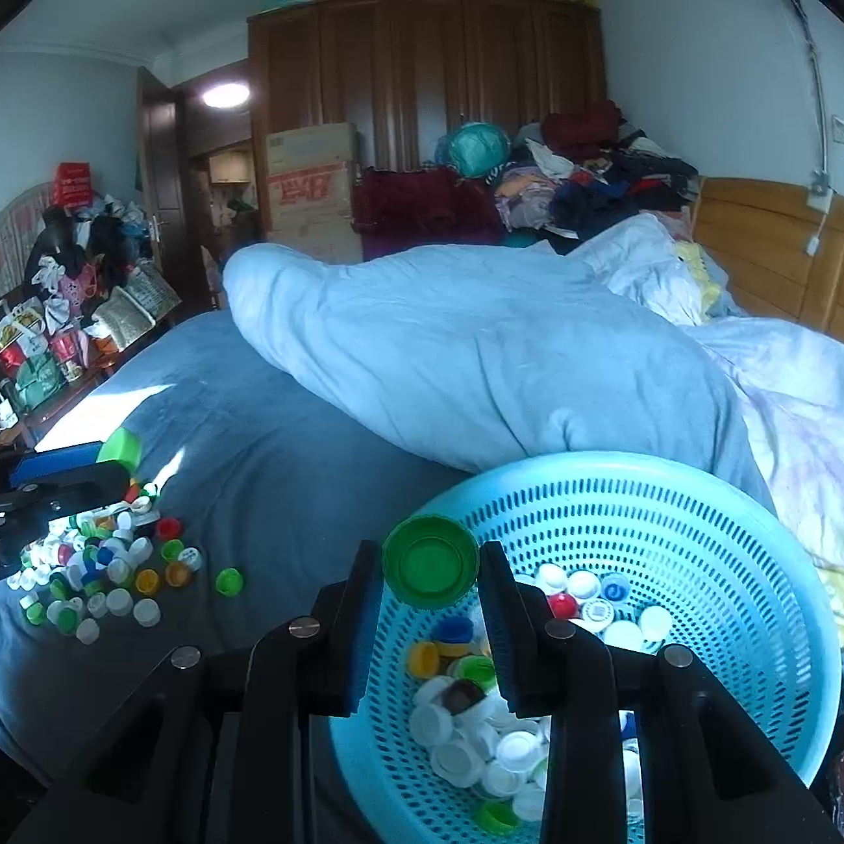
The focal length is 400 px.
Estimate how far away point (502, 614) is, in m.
0.085
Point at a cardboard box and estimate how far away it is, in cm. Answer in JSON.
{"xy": [310, 182], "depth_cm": 141.5}
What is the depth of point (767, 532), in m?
0.231
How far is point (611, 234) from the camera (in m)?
1.083
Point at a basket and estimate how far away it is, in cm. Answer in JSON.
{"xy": [660, 494], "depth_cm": 31.5}
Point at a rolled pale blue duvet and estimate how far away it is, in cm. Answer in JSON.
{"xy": [465, 364], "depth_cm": 62.5}
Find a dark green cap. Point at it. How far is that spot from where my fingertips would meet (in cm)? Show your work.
Where the fingertips would meet: pixel (430, 559), depth ≈ 12.9 cm
Dark green cap: pixel (431, 570), depth ≈ 11.4 cm
Forward = object depth - fingertip depth = 11.4 - 12.9 = -1.5 cm
Right of the fingertips ≈ 0.0 cm
Down from the fingertips ≈ -0.1 cm
Straight-line distance = √(forward² + right² + down²) = √((-1.5)² + 0.0² + (-0.1)²) = 1.5 cm
